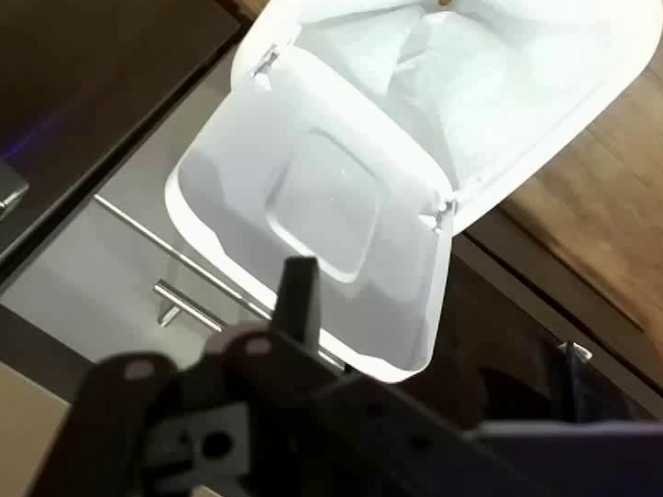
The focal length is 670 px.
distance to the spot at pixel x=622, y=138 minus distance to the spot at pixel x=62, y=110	59 cm
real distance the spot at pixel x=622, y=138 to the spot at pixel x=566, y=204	17 cm
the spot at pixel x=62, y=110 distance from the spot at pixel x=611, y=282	113 cm
